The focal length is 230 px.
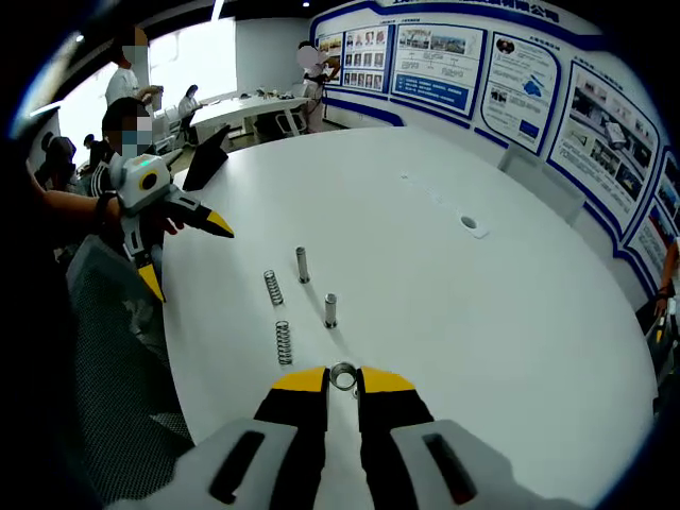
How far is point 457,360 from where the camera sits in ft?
0.797

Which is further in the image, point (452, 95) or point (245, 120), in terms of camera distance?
point (245, 120)

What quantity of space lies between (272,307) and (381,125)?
3051 mm

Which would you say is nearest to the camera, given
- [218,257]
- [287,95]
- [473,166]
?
[218,257]

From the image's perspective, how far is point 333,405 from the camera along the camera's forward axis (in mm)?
207

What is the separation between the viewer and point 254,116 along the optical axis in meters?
2.096

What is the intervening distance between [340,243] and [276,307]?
0.493 feet

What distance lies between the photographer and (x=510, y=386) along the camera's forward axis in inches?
8.26

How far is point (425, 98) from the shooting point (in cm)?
185.3

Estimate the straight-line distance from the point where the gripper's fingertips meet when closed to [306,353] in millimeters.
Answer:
138

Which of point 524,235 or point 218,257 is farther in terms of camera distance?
point 524,235

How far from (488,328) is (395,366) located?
0.519 feet

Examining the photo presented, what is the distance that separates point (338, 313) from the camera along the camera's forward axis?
285mm

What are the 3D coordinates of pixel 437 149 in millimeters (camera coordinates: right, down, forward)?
(385, -465, 787)

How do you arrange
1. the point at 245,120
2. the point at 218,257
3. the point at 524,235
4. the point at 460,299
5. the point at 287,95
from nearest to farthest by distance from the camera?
the point at 460,299 < the point at 218,257 < the point at 524,235 < the point at 287,95 < the point at 245,120

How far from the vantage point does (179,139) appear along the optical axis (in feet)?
8.359

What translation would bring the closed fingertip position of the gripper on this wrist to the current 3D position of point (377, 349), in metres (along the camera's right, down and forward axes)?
(0.037, 0.043, 0.129)

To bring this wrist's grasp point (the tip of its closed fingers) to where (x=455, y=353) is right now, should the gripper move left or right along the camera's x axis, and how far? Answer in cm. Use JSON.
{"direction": "right", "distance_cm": 14.1}

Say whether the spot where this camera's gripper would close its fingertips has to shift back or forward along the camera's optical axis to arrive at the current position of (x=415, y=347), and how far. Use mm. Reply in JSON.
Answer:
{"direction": "forward", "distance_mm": 131}

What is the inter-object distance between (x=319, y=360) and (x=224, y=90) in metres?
4.471

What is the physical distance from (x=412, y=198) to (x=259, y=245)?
34.8cm

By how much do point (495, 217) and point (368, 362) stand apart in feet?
1.611

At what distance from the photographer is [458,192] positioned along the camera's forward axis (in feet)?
1.758

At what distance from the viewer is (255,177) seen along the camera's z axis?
1.711 feet

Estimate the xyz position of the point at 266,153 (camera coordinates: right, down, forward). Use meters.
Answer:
(-0.254, -0.354, 0.642)

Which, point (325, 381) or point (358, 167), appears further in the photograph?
point (358, 167)

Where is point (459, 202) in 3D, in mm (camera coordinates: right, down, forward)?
(292, -150, 501)
